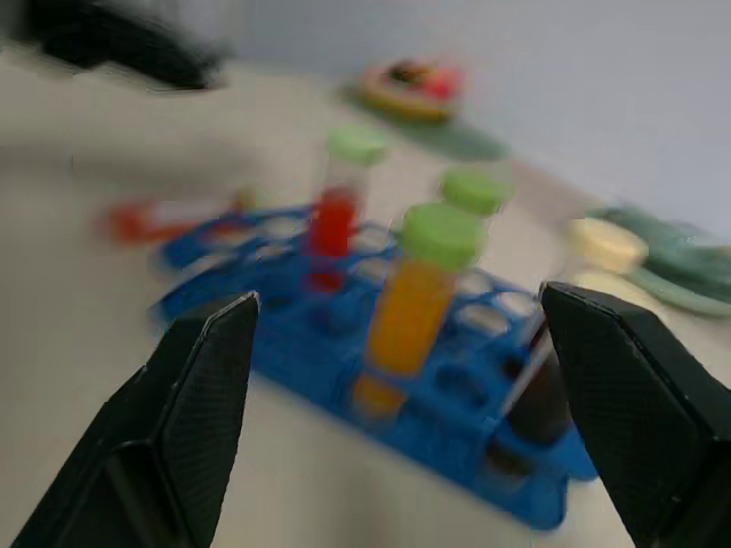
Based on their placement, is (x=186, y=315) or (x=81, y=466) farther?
(x=186, y=315)

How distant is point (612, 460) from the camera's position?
0.074 meters

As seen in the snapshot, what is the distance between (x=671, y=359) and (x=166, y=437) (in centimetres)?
7.3

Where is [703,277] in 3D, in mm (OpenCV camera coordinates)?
(346, 5, 450)

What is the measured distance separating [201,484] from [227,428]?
0.013 metres

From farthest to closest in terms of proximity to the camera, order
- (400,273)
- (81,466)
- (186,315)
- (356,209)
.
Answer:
(356,209), (400,273), (186,315), (81,466)

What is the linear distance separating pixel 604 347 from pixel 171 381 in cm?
7.0

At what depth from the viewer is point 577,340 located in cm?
8.6

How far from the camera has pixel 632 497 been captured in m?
0.069

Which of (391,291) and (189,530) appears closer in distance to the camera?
(189,530)

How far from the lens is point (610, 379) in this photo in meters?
0.075

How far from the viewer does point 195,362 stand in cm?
6.8

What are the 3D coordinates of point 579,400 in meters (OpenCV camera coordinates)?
(0.042, 0.024, 0.085)

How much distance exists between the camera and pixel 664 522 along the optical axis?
6.3cm

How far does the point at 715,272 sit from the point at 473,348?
356 mm

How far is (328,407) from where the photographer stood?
0.227m

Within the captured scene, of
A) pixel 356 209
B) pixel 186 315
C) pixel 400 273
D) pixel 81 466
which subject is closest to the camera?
pixel 81 466

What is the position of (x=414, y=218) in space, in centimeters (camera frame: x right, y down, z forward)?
(2.2, -2.2, 18.1)

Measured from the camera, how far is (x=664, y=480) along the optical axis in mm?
63

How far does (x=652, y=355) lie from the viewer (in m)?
0.067

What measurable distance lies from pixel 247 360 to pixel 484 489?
162 mm

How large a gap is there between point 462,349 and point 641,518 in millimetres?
182

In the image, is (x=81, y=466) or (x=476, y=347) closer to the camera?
(x=81, y=466)
